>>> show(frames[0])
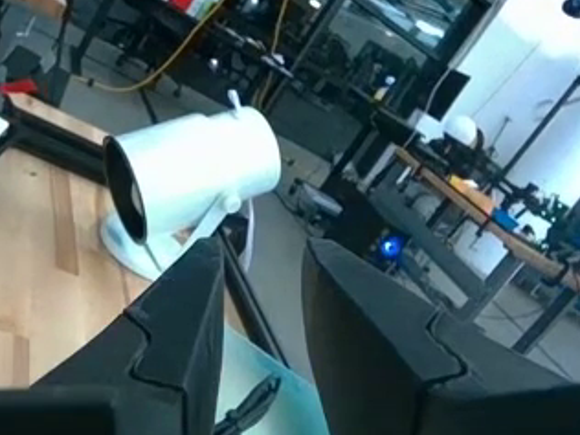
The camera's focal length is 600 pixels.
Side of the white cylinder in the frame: left.
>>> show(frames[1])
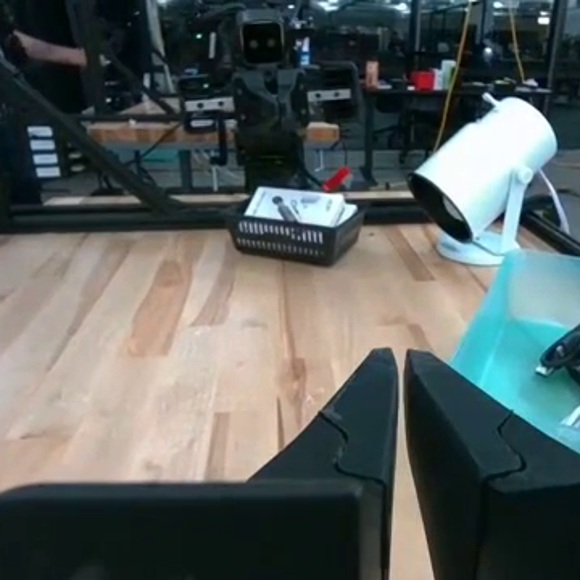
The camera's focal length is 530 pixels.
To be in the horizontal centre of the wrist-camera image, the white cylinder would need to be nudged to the left.
